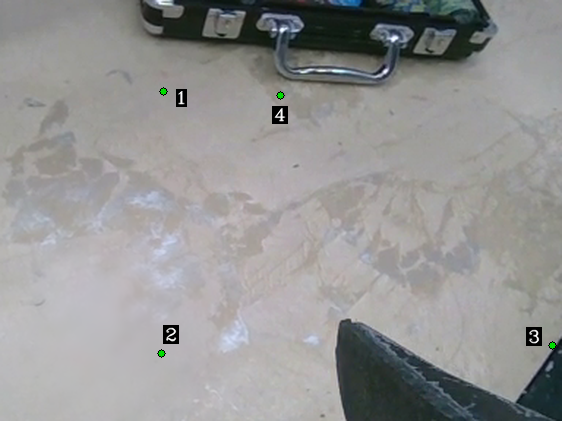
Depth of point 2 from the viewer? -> 13.3 inches
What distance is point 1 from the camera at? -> 17.7 inches
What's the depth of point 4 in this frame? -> 19.1 inches
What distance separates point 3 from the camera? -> 17.0 inches
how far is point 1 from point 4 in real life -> 3.6 inches
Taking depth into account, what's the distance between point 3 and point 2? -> 10.1 inches
